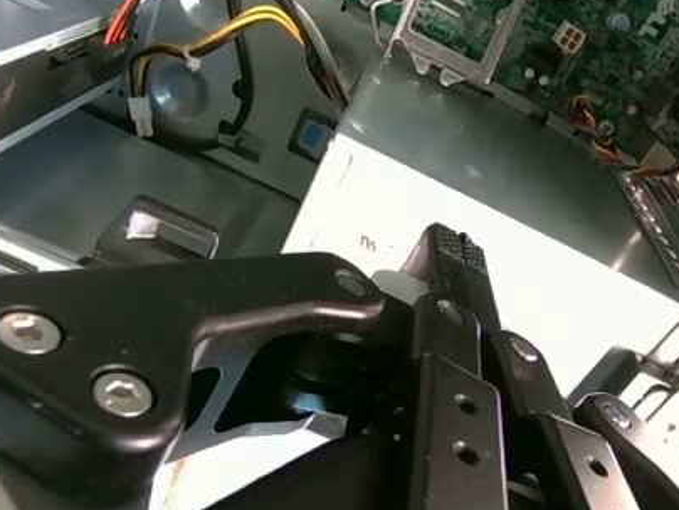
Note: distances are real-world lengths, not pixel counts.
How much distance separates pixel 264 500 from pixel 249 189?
30.3cm

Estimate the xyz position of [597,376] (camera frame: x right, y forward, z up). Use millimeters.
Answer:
(91, 226, -43)

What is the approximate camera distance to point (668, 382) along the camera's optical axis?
21.2 centimetres

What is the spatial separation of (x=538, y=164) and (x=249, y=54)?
160 millimetres

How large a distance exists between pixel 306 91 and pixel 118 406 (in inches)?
11.52

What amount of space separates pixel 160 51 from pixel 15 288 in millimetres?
260

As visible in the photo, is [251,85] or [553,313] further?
[251,85]

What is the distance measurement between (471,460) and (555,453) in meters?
0.017

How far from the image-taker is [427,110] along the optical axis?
261mm

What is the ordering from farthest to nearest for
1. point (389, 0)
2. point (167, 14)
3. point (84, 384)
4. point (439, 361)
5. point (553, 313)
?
point (167, 14), point (389, 0), point (553, 313), point (439, 361), point (84, 384)

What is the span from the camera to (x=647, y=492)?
0.098m

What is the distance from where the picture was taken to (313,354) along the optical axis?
11.2cm

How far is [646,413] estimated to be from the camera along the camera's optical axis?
0.705 feet

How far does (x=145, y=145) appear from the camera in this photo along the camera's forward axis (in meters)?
0.362

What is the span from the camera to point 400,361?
11.3cm

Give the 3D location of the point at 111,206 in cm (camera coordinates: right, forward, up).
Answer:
(-9.6, 29.6, 2.0)

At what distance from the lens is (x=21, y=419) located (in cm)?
7.0

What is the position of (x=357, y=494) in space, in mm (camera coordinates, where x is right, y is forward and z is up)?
(2, 78, -29)

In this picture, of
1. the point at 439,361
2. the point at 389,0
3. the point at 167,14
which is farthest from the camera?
the point at 167,14

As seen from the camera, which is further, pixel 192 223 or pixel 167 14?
pixel 167 14

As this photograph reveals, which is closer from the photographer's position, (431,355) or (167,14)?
(431,355)

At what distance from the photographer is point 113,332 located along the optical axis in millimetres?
83
